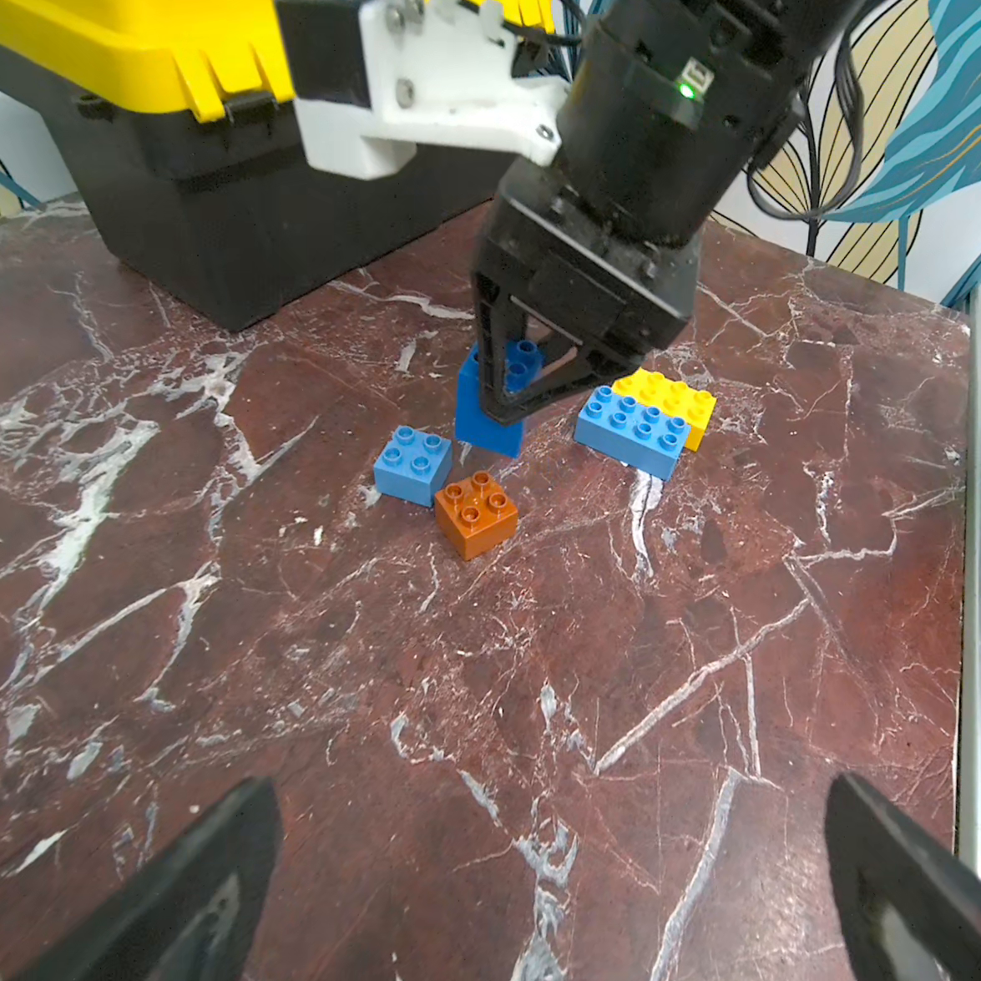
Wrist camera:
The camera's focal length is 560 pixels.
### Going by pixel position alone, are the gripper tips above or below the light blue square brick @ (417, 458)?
The gripper tips appear below the light blue square brick @ (417, 458) in the 2D image.

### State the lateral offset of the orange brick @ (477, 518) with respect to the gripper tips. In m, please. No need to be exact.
Just about 0.03 metres to the left.

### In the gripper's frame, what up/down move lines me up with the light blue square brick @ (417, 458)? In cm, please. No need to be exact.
Go 4 centimetres down.

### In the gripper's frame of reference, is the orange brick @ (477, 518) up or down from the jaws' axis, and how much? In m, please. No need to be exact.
It's 0.05 metres down in the gripper's frame.

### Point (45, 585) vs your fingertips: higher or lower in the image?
Point (45, 585) is higher in the image.

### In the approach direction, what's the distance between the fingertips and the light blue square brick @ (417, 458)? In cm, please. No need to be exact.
It's 21 centimetres.

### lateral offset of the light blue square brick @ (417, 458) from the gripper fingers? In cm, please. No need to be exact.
7 centimetres to the left or so.

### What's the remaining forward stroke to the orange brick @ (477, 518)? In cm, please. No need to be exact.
About 18 centimetres, forward only.

